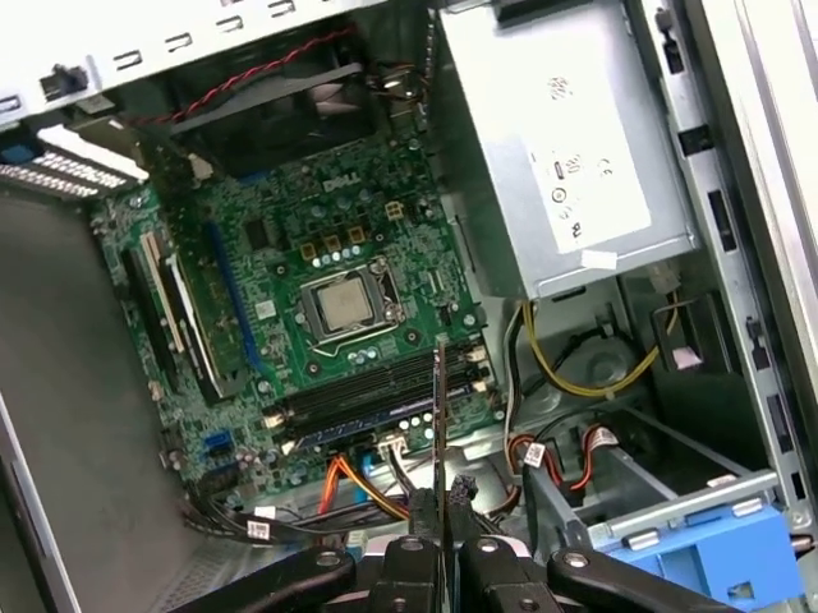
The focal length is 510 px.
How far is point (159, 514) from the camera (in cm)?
33.7
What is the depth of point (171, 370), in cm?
36.7
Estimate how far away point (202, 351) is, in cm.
29.6
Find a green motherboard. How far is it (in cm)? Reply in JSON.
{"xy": [316, 268], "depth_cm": 36.5}
